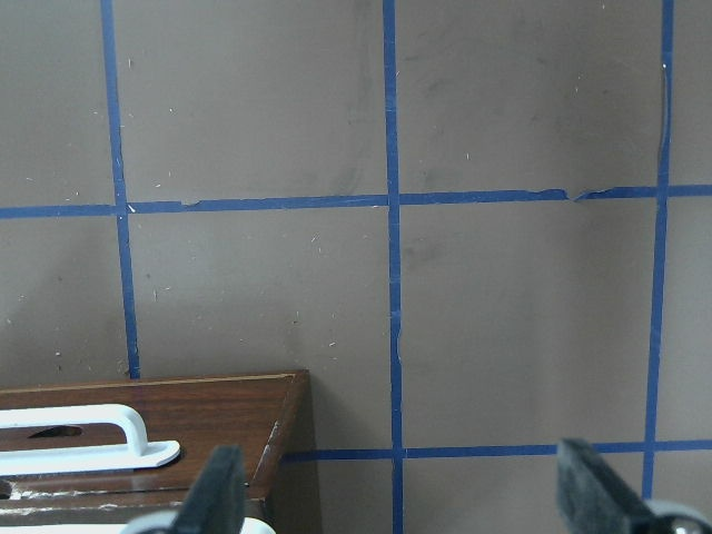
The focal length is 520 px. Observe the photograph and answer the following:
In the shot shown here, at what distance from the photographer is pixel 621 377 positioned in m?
0.474

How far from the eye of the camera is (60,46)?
44.2 centimetres

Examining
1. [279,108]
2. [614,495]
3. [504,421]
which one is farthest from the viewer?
[504,421]

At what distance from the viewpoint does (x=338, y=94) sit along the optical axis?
0.444 metres

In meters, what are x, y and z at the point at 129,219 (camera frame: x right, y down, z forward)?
(-0.204, -0.044, 0.461)

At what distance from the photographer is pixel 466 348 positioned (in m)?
0.473

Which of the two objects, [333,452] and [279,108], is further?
[333,452]

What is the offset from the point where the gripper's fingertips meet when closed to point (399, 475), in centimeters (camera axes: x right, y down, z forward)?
(2.8, 13.8, 32.9)

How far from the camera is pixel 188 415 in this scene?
0.406m

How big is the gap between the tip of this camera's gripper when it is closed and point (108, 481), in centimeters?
26.6

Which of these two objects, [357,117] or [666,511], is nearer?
[357,117]

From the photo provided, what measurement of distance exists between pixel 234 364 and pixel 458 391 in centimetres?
20.9

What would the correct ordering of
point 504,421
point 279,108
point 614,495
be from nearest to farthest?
point 614,495 → point 279,108 → point 504,421

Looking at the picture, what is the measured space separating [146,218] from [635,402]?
47.7 cm

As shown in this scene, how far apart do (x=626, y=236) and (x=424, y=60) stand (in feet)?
0.772

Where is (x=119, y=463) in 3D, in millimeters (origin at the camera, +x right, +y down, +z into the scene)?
(-158, 129, 342)

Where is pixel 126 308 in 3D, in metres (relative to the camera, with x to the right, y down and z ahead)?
(-0.212, 0.036, 0.472)

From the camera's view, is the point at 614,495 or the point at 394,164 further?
the point at 394,164

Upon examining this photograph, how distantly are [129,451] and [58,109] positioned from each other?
0.301 m

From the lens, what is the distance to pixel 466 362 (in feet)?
1.557

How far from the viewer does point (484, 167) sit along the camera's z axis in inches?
17.75

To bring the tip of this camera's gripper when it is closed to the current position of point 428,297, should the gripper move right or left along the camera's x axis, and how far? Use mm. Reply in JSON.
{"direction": "right", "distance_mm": 52}

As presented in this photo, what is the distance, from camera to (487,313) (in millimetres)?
468

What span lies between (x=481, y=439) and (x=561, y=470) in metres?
0.362

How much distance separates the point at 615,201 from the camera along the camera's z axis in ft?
1.487

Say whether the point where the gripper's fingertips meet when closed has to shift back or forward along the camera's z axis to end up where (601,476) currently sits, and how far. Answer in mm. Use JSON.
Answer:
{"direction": "back", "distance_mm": 39}

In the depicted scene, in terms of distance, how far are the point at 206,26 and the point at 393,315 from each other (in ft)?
0.977
